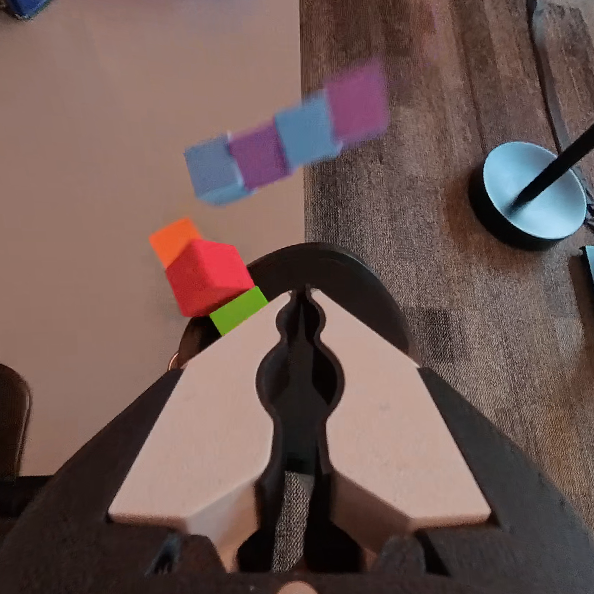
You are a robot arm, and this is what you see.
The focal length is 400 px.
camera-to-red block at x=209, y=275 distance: 0.131 m.
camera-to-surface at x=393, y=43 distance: 1.587 m.
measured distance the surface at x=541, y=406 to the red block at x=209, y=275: 1.240 m.
